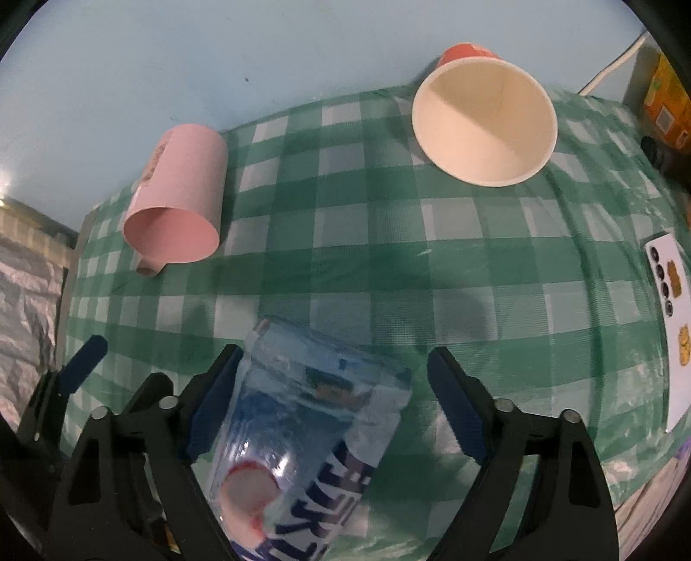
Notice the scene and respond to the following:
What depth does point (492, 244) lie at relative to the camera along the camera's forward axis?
13.6cm

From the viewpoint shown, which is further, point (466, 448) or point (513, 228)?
point (513, 228)

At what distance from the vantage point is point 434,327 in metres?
0.132

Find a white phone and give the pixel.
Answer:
(672, 302)

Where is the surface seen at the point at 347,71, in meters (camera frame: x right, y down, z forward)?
(0.011, -0.192, 0.191)

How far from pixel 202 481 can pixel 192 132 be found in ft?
0.849

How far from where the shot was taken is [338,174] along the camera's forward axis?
179 millimetres

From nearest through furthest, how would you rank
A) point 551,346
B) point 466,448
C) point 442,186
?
point 466,448, point 551,346, point 442,186

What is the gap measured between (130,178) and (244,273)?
0.989ft

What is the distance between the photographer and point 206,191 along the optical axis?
0.155 m

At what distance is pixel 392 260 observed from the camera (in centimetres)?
14.9

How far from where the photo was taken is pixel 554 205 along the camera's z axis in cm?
12.9

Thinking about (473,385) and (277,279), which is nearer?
(473,385)

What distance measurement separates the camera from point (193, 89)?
7.40 inches

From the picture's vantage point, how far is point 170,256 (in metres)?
0.185

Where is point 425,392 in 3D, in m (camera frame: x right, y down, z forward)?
(0.046, 0.058, 0.122)

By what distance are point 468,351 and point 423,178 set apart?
112 mm

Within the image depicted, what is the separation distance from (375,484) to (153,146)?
395 millimetres
